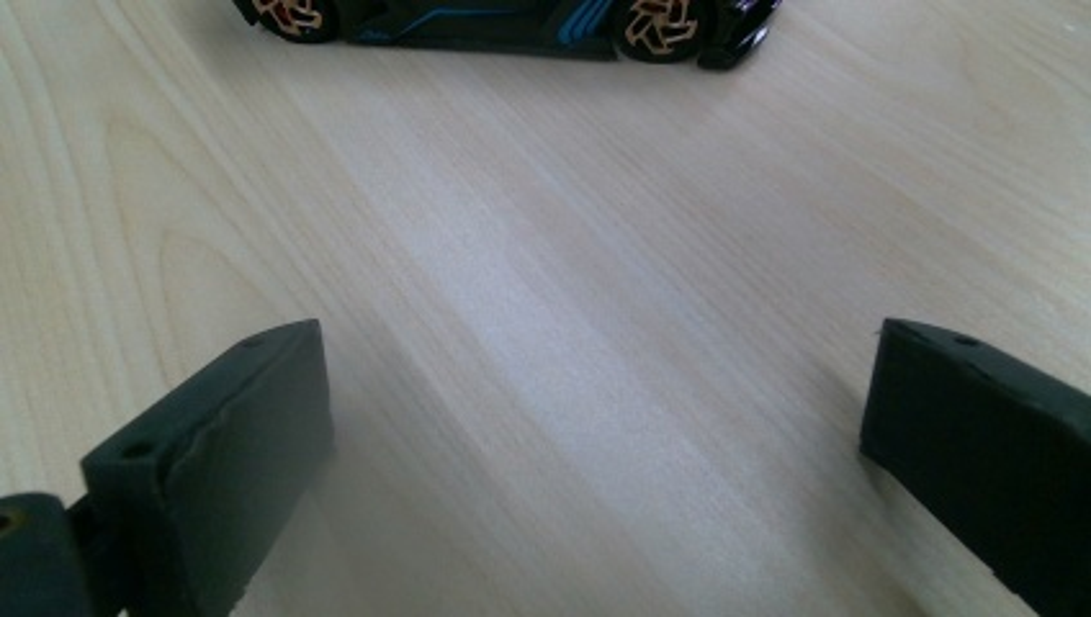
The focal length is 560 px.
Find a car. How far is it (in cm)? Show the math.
Location: (660, 32)
Edge pixels: (276, 34), (765, 34)
Span in the image = 765 - 276 = 489 px
Real span ≈ 12.4 cm
Distance = focal length · real span / span in the image = 560 · 12.4 / 489 = 14.2 cm
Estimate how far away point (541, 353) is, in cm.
10.5
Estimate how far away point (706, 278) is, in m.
0.111
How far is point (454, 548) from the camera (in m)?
0.090
